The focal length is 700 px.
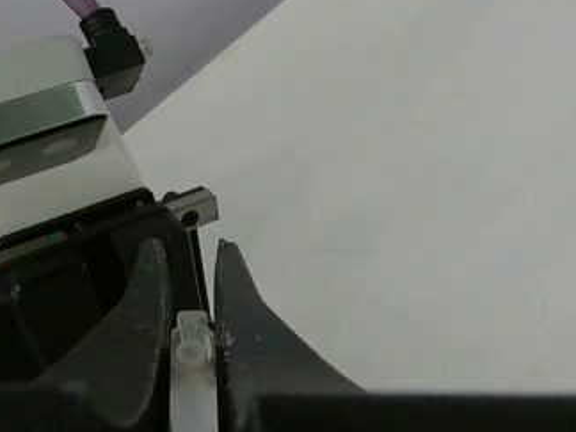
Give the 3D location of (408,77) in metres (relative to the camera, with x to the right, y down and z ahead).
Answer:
(0.097, -0.115, 0.581)

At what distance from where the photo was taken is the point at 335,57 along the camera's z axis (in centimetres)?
62.5

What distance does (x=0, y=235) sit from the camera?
0.191 metres

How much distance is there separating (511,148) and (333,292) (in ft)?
0.532

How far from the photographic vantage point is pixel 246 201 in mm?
576

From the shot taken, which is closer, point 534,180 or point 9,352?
point 9,352

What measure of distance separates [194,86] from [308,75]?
0.401 ft

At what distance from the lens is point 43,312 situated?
0.593ft

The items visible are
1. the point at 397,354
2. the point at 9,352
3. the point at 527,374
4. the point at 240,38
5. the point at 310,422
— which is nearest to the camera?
the point at 310,422

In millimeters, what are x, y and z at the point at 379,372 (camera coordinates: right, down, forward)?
(57, 99, 462)

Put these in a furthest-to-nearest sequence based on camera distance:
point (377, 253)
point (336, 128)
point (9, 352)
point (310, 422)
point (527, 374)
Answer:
1. point (336, 128)
2. point (377, 253)
3. point (527, 374)
4. point (9, 352)
5. point (310, 422)

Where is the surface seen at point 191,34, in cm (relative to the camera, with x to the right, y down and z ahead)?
(-10.4, -19.4, 72.8)

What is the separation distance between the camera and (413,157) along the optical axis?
0.537 m

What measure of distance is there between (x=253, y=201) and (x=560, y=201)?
228 millimetres

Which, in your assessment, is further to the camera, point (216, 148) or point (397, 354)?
point (216, 148)

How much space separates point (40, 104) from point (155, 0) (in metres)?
0.564

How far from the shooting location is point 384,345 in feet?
1.541

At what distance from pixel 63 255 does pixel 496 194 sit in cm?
37.1

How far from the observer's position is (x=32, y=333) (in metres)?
0.180

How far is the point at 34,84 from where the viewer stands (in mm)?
157

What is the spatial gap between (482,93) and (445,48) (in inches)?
2.41

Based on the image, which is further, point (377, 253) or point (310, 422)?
point (377, 253)

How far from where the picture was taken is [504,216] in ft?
1.595
